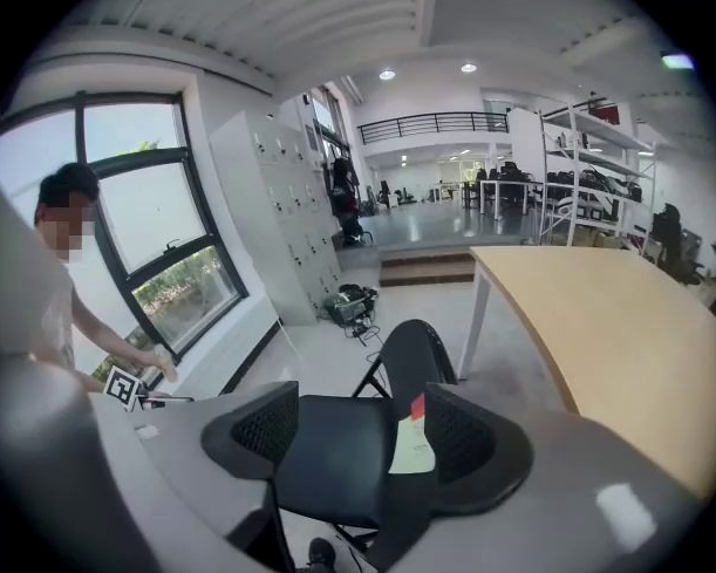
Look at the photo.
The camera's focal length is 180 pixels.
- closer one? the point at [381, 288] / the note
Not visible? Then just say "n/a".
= note
